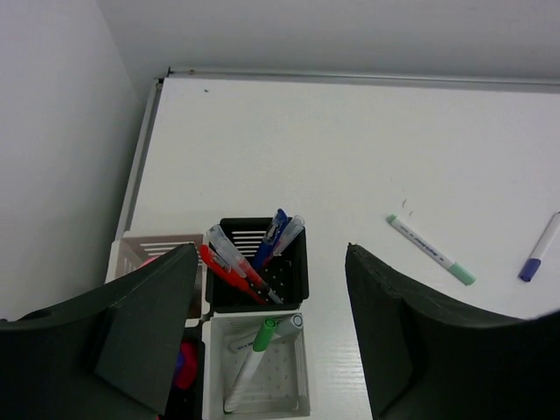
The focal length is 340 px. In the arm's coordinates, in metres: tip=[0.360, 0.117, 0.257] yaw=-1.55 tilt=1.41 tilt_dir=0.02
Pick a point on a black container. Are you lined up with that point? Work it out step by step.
Black container: at (284, 273)
Spot straight below the gripper: (272, 328)
Offset right in the image ≈ 0.013 m
Offset up in the image ≈ 0.081 m
Image right, in the arm's axes = (cos(yaw), sin(yaw)) = (cos(-1.55), sin(-1.55)) = (0.021, -1.000)
Image up, in the arm's axes = (-sin(yaw), cos(yaw)) = (1.000, 0.021)
Move = offset right × image right + offset up × image up = 0.013 × (0.021, -1.000) + 0.081 × (1.000, 0.021) = (0.081, -0.011) m
Goal = tip + move = (0.360, 0.117) + (0.081, -0.011) = (0.441, 0.106) m
Length of the move = √(0.081² + (-0.011)²) = 0.082 m
Lined up (within 0.02 m)? 0.082 ≥ 0.02, so no
